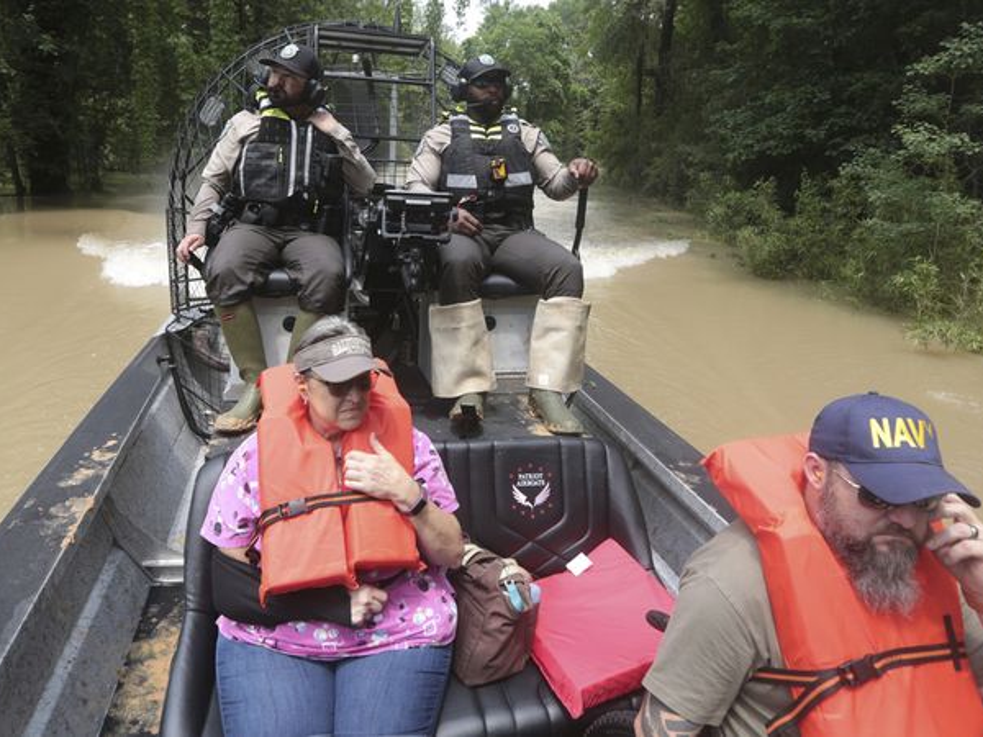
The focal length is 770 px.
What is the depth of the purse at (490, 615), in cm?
201.4
